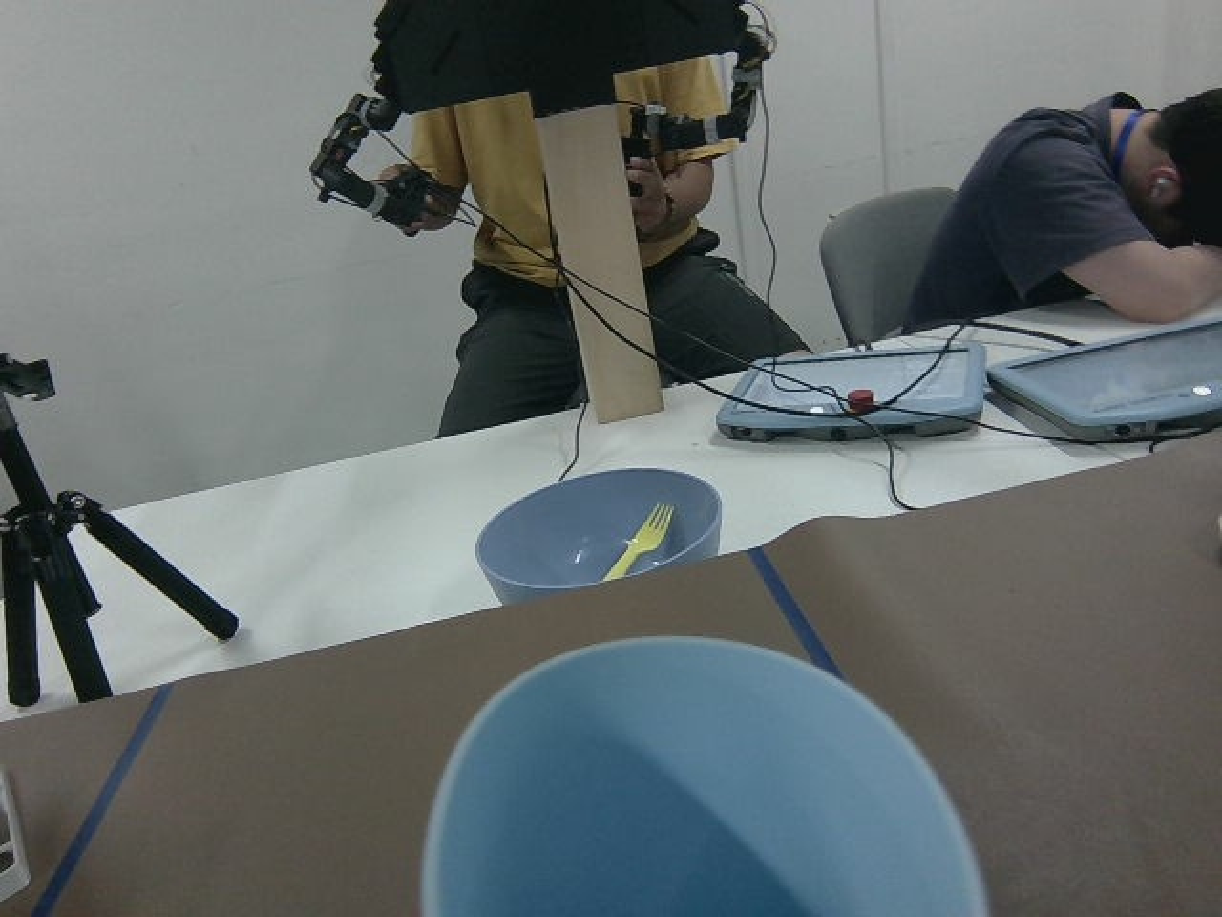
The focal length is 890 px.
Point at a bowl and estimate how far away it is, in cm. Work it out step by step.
Position in the image: (558, 539)
Edge pixels: (478, 555), (718, 499)
Size in the image = √((718 − 478)² + (555 − 499)²) = 246 px
Actual size ≈ 19.4 cm
Distance = focal length × actual size / size in the image = 890 × 19.4 / 246 = 70.2 cm
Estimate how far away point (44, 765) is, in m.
0.523
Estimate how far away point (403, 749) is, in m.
0.477
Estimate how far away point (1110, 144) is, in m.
1.275
